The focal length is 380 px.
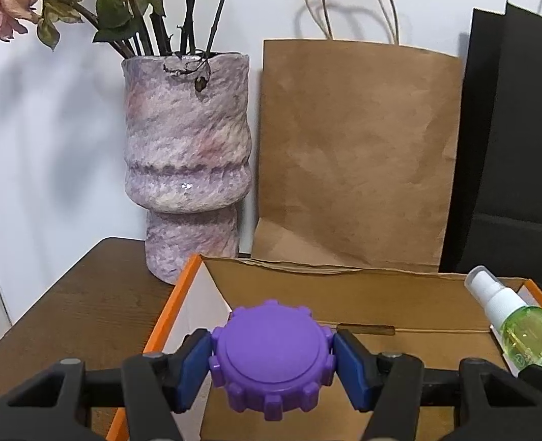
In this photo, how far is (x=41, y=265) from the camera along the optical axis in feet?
1.932

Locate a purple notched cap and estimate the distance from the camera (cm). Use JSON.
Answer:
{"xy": [271, 358], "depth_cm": 13.4}

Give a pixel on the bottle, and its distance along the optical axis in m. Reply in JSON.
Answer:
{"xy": [541, 343], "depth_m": 0.140}

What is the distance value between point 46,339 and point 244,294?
0.657 ft

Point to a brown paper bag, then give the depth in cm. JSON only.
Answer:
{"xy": [352, 149], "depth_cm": 35.9}

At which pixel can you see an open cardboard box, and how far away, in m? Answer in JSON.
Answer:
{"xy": [358, 302], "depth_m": 0.338}

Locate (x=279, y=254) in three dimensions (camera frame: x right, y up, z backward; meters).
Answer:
(0.009, -0.037, -0.412)

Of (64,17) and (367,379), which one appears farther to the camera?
(64,17)

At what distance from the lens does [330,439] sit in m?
0.236

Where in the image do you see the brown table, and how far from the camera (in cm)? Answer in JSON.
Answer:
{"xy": [83, 307], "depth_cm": 35.4}

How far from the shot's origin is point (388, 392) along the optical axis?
8.0 cm

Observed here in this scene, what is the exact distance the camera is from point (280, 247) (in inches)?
16.30

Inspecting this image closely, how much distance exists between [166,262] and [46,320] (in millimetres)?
145

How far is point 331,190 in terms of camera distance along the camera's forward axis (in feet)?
1.234

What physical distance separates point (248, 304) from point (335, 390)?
0.115m

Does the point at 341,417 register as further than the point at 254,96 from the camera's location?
No

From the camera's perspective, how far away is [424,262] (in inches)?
14.58

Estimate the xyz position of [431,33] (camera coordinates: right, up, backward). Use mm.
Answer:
(174, 207, -354)

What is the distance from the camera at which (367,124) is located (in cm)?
34.9

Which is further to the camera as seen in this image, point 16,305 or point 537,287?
point 16,305

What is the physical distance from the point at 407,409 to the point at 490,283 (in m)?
0.147

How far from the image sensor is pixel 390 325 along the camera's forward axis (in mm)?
346
